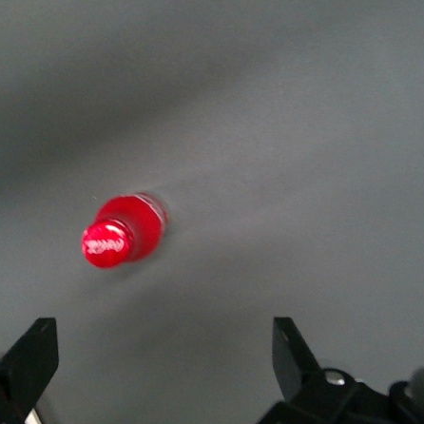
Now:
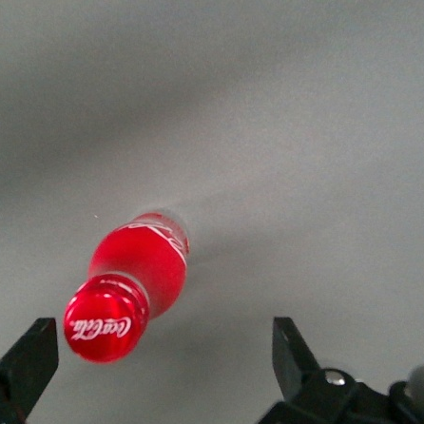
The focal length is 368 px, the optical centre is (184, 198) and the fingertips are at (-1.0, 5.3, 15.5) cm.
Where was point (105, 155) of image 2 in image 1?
[100, 148]
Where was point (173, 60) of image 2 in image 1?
[155, 73]
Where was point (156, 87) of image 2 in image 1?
[141, 94]
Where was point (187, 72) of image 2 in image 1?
[166, 82]
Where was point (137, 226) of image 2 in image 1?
[126, 196]
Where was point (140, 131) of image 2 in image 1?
[128, 129]
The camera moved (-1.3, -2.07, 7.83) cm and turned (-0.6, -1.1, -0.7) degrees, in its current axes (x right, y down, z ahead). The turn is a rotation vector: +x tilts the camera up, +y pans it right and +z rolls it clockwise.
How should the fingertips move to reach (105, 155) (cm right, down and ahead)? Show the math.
In image 1: (100, 148)
Lens distortion: small, but the point shifts too little to triangulate reliably
Estimated depth ≈ 30.4 cm
Right of the camera = (x - centre x) · depth / focal length = (105 - 184) · 30.4 / 368 = -6.5 cm
Down from the camera = (y - centre y) · depth / focal length = (155 - 198) · 30.4 / 368 = -3.6 cm
Offset = (right, down, depth) - fingertips = (-6.5, -3.6, 30.4) - (-1.0, 5.3, 15.5) = (-5.5, -8.9, 14.9) cm
Would the fingertips close on that exact spot? no
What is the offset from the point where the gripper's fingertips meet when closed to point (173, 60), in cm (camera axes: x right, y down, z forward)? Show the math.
In image 1: (155, 73)
Lens distortion: small
Corrected for the turn = (155, 73) rotated by (0.6, 1.1, 0.7) degrees = (164, 69)
Shift in x = 164 - 173 = -9 px, too small to triangulate
Estimated depth ≈ 30.0 cm
Right of the camera = (x - centre x) · depth / focal length = (173 - 184) · 30.0 / 368 = -0.9 cm
Down from the camera = (y - centre y) · depth / focal length = (60 - 198) · 30.0 / 368 = -11.2 cm
Offset = (right, down, depth) - fingertips = (-0.9, -11.2, 30.0) - (-1.0, 5.3, 15.5) = (0.1, -16.5, 14.5) cm
Would the fingertips close on that exact spot? no
